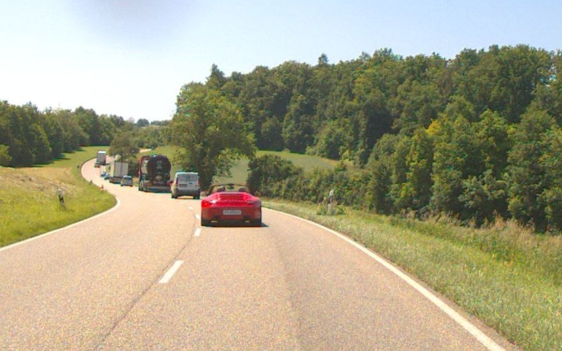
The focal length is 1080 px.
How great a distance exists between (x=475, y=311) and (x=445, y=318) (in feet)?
2.06

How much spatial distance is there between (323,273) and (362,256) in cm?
397

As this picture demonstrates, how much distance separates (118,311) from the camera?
12152mm

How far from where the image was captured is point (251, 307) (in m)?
12.6

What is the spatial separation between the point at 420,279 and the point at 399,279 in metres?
0.37

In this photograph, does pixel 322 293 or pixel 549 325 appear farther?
pixel 322 293

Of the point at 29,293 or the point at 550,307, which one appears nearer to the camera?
the point at 550,307

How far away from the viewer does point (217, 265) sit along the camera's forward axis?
60.8 ft

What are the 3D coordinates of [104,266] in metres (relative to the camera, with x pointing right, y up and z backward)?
(-2.95, -1.44, -18.18)

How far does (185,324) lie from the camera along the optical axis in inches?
435

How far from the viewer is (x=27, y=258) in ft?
65.8

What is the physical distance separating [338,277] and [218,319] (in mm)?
5030

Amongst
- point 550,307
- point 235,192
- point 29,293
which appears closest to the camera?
point 550,307

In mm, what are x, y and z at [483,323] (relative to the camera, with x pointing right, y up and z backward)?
(2144, -1492, -11377)

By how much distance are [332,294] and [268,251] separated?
8001 millimetres

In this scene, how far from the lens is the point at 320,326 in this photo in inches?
431

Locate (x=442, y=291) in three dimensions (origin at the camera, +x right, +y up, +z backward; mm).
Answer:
(2163, -1474, -14369)

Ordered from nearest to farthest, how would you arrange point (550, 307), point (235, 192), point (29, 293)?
1. point (550, 307)
2. point (29, 293)
3. point (235, 192)

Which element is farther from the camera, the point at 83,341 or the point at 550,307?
the point at 550,307

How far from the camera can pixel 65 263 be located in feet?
61.8

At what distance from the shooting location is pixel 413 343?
32.3 feet

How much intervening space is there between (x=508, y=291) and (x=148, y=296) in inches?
177

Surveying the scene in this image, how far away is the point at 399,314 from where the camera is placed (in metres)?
12.0
